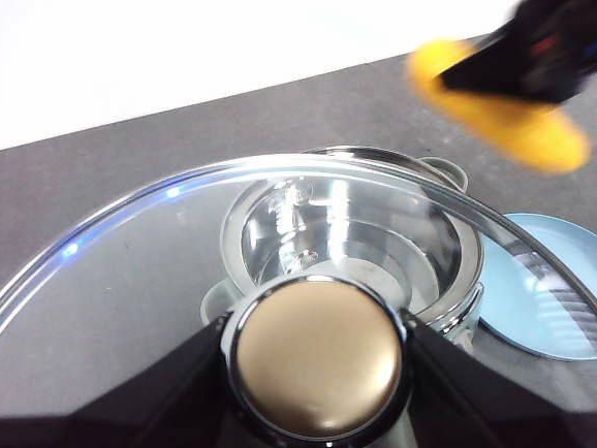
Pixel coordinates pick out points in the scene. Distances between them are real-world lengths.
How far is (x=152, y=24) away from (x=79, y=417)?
756 millimetres

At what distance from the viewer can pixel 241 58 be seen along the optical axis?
82.1 centimetres

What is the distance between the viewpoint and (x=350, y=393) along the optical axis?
0.307ft

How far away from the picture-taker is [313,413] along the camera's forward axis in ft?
0.30

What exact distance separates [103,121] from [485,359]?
0.69 metres

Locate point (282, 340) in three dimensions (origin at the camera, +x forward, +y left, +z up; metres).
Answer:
(0.100, 0.003, -0.025)

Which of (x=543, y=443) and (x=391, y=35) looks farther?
(x=391, y=35)

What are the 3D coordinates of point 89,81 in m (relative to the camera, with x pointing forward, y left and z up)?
(0.748, 0.324, 0.222)

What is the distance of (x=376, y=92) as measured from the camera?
0.84 metres

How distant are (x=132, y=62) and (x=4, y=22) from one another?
0.565 ft

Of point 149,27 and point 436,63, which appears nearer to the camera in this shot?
point 436,63

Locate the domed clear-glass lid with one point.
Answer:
[132,251]

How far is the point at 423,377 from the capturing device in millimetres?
100

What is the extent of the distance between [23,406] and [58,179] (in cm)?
36.9

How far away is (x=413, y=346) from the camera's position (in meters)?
0.11

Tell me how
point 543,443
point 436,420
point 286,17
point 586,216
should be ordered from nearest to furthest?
point 543,443
point 436,420
point 586,216
point 286,17

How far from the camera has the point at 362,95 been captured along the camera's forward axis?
0.83m

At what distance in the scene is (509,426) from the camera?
0.228ft
